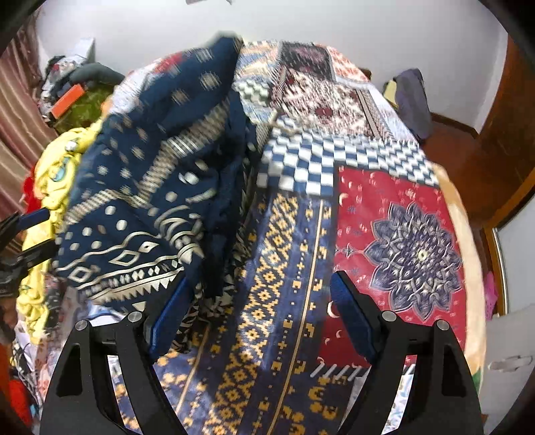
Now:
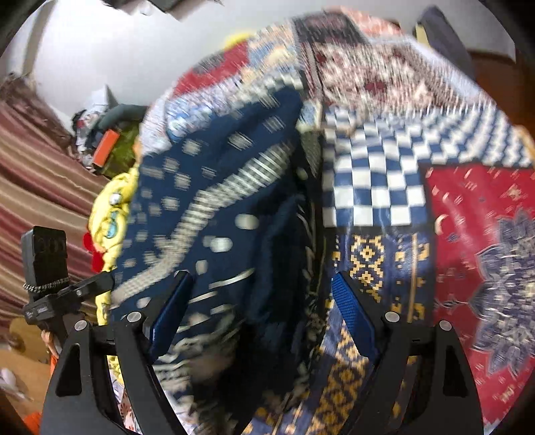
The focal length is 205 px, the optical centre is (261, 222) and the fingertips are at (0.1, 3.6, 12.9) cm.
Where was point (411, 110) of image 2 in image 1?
[345, 133]
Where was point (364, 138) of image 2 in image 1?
[300, 139]
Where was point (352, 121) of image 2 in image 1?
[295, 128]
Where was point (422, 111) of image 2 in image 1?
[352, 135]
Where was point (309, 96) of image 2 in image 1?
[269, 105]
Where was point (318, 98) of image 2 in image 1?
[276, 108]
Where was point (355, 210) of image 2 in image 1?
[281, 178]
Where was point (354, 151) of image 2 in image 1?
[290, 144]
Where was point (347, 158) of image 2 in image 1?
[284, 147]
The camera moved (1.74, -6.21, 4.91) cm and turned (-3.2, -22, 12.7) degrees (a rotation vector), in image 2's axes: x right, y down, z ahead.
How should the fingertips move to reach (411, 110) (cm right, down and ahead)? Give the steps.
In image 1: (345, 133)
Lens distortion: too large to triangulate
Estimated depth ≈ 17.2 cm
Right of the camera ≈ 18.2 cm
Down from the camera ≈ -13.6 cm
Offset = (right, down, depth) − fingertips = (18.2, -13.6, 17.2) − (0.1, 3.6, 12.9) = (18.1, -17.2, 4.3) cm
Between the fingers? no
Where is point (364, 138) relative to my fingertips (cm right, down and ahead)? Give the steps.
In image 1: (300, 139)
Lens distortion: too large to triangulate
Estimated depth ≈ 19.6 cm
Right of the camera ≈ 11.5 cm
Down from the camera ≈ -9.4 cm
Offset = (right, down, depth) − fingertips = (11.5, -9.4, 19.6) − (0.1, 3.6, 12.9) = (11.4, -13.0, 6.7) cm
Between the fingers? no
